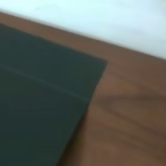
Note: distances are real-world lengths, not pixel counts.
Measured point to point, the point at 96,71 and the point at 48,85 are 7.7 cm apart.
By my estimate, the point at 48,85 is 45.5 cm from the camera.
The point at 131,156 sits 41.3 cm from the camera.
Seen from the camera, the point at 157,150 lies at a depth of 42.1 cm.
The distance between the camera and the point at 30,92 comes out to 43.3 cm.
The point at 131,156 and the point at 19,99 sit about 16.8 cm from each other.
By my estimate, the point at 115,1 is 45.5 cm from the camera.
